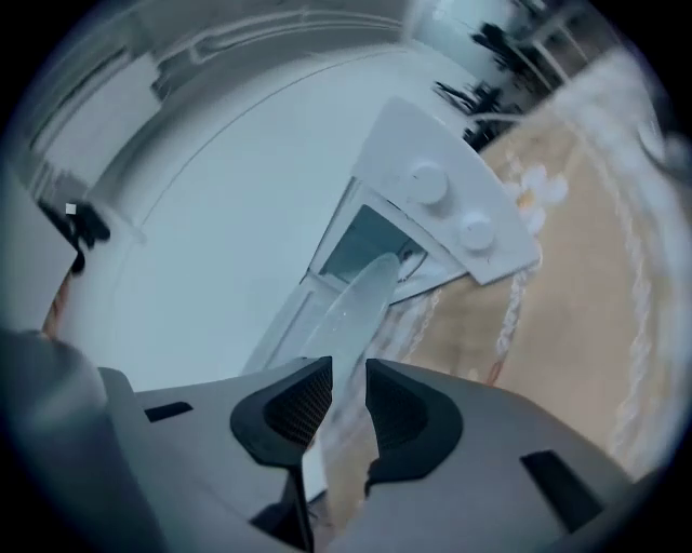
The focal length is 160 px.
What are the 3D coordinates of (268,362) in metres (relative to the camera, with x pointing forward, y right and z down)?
(0.328, -0.178, 0.188)

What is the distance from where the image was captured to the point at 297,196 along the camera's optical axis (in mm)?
844

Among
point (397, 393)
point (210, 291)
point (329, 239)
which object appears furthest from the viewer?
point (210, 291)

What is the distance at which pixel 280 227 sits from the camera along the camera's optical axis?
810 millimetres

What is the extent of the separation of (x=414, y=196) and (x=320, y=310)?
365 millimetres

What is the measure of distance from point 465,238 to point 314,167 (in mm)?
1020

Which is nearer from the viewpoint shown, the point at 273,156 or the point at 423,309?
the point at 423,309

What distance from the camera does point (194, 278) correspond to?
65.5 centimetres

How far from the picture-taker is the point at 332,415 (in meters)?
0.349

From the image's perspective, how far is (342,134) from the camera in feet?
3.100

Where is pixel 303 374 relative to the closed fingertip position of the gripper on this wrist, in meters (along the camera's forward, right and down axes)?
(-0.025, -0.017, -0.001)

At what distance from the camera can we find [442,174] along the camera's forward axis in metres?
0.124

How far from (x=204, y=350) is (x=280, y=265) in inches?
23.68

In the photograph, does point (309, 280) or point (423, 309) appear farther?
point (309, 280)

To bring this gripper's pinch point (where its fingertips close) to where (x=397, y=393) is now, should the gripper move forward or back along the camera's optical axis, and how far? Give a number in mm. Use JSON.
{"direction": "back", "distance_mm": 36}

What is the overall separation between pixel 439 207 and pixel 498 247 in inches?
3.54

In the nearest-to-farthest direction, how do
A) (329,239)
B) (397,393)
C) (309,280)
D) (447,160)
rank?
(397,393) → (447,160) → (329,239) → (309,280)

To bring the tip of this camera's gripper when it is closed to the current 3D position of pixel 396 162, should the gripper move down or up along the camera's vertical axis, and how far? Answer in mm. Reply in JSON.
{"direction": "up", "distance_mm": 168}

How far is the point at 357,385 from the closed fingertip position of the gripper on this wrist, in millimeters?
326

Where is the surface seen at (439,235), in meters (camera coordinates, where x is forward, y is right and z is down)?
(0.181, 0.113, -0.053)

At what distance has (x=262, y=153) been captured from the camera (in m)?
0.802

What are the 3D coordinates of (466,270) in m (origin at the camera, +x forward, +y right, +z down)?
(0.238, 0.199, -0.015)

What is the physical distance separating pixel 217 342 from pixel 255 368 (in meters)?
0.584

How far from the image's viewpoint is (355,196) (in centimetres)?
22.1

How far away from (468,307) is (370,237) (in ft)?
1.460

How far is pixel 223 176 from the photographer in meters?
0.730

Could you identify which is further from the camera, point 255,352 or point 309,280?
point 309,280
